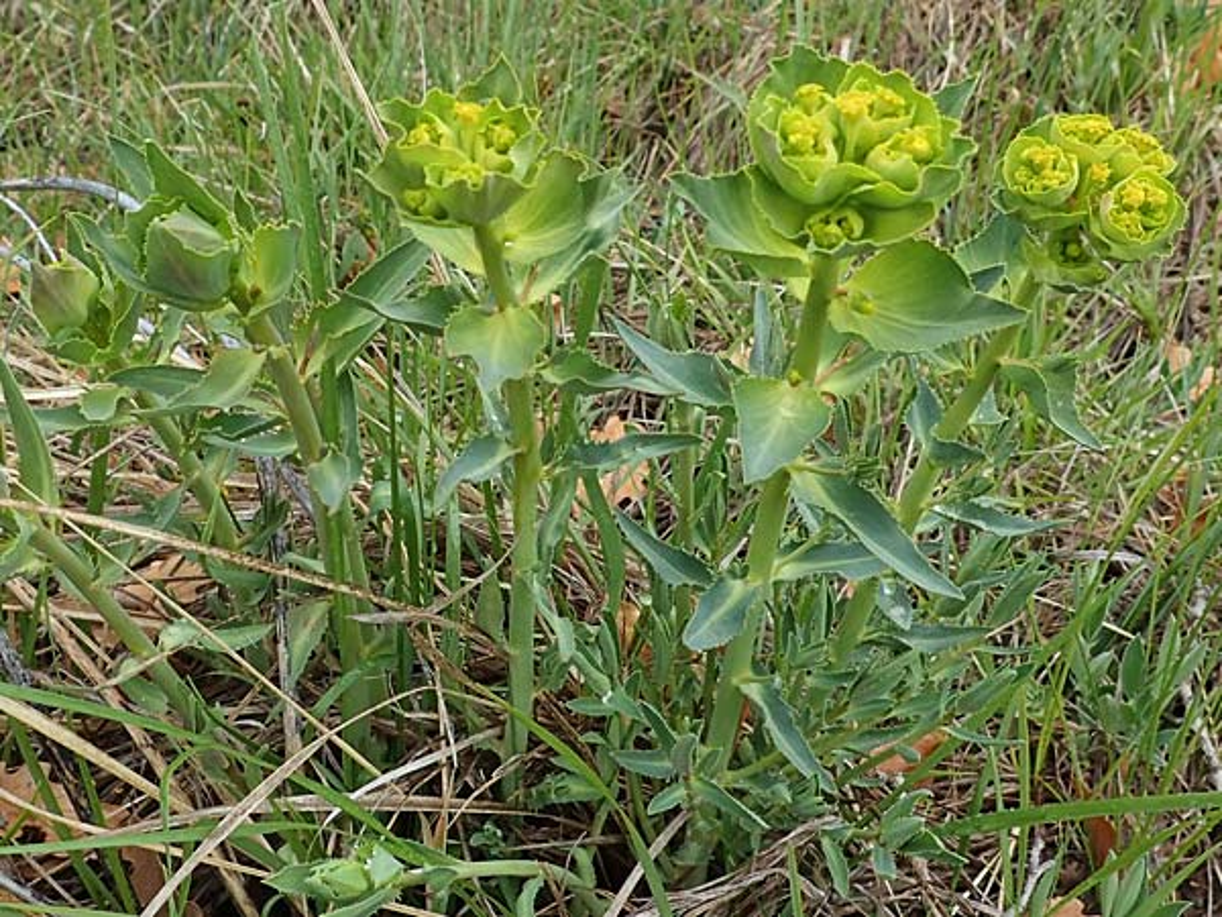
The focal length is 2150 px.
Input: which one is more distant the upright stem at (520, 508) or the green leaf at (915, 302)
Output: The upright stem.
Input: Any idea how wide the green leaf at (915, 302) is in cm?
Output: About 2.3 cm.
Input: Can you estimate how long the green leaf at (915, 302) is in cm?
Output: About 3.9 cm.
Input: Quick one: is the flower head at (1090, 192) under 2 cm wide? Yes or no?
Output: No.
